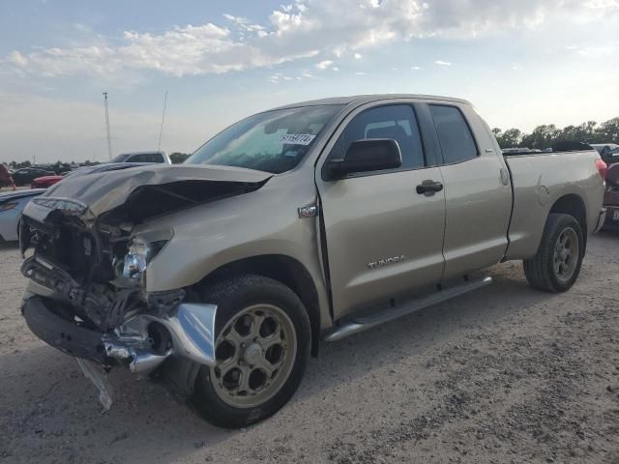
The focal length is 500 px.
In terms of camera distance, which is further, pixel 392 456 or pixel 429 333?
pixel 429 333

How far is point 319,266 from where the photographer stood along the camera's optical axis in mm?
3191

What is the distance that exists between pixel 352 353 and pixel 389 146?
171 centimetres

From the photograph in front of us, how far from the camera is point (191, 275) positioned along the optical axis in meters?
2.59

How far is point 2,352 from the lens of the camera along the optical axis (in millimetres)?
4047

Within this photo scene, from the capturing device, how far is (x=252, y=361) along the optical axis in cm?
289

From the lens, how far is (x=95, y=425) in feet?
9.75

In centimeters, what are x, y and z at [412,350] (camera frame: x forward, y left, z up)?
(394, -82, -94)

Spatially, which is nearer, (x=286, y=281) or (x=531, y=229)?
(x=286, y=281)

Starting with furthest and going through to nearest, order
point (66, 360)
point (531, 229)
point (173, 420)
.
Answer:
point (531, 229) → point (66, 360) → point (173, 420)

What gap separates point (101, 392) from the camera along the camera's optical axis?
107 inches

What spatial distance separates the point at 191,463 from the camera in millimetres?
2613

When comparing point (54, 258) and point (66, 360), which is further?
point (66, 360)

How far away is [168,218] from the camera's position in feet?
8.73

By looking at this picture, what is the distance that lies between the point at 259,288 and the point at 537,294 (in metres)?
3.69

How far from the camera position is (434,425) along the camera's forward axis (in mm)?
2861

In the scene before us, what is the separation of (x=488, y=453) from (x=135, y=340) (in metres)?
1.90

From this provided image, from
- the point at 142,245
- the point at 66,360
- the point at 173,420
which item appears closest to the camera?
the point at 142,245

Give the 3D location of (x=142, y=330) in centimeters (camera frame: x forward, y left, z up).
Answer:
(251, 84, -50)

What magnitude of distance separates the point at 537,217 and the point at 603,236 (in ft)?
15.7

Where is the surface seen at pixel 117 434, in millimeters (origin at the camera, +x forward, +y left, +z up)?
(2885, 1115, -1177)

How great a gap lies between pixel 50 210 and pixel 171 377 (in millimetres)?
1192

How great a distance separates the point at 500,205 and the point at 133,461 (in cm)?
349
